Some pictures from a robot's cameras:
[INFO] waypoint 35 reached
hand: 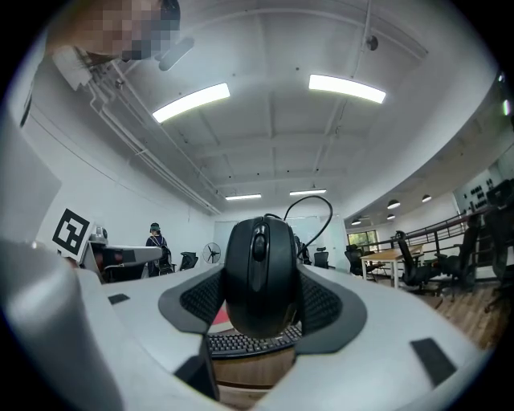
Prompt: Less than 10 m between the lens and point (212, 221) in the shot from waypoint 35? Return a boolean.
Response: true

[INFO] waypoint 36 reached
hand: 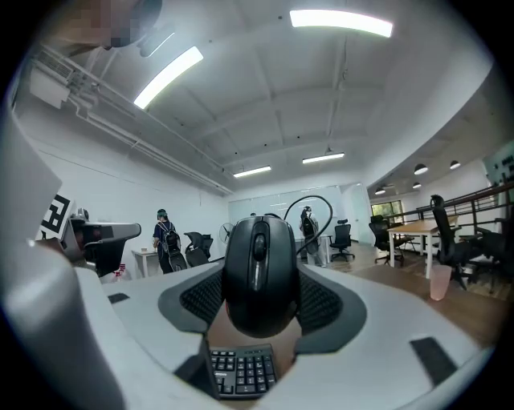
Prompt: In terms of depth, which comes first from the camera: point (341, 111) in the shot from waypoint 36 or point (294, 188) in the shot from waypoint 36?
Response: point (341, 111) in the shot from waypoint 36

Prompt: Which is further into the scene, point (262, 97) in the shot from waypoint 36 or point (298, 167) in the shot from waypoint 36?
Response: point (298, 167) in the shot from waypoint 36

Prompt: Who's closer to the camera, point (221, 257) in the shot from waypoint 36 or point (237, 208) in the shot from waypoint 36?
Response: point (221, 257) in the shot from waypoint 36

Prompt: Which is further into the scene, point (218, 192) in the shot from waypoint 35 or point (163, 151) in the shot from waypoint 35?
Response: point (218, 192) in the shot from waypoint 35

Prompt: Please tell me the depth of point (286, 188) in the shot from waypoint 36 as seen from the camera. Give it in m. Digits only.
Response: 4.45

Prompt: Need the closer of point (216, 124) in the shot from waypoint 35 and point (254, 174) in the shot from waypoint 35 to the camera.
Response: point (216, 124) in the shot from waypoint 35

